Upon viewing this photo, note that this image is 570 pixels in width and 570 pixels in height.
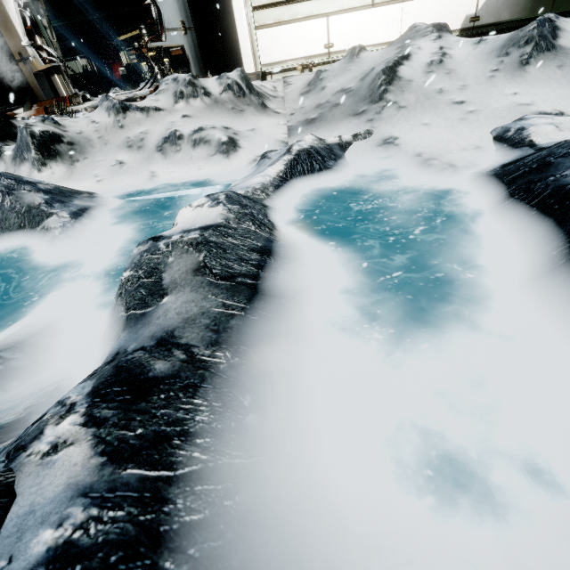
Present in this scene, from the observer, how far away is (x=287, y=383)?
1247 millimetres

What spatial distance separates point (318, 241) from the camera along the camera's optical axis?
228 cm

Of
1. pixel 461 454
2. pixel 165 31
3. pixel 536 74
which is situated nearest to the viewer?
pixel 461 454

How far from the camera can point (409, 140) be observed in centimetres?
352

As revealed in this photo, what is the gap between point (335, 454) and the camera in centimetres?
109

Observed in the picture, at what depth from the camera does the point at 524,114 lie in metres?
3.48

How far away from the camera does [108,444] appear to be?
34.8 inches

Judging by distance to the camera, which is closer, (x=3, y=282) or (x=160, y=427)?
(x=160, y=427)

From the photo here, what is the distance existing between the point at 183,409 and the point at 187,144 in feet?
14.2

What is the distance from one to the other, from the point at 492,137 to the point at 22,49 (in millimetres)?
10655

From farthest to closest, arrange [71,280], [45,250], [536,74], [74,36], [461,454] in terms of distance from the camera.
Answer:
[74,36] → [536,74] → [45,250] → [71,280] → [461,454]

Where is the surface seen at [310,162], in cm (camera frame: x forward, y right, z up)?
(320, 28, 137)

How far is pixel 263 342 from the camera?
4.40ft

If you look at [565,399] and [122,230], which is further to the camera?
[122,230]

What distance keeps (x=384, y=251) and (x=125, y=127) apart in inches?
195

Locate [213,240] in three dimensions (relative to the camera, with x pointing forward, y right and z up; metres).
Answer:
(1.74, -0.44, 0.27)

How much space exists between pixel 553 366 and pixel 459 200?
167 cm

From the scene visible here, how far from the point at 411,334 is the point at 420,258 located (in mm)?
776

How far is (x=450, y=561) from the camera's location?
855 mm

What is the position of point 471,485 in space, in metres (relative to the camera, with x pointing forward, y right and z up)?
(1.01, 0.66, -0.71)

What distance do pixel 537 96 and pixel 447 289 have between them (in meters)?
3.84

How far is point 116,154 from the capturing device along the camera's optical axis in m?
4.50
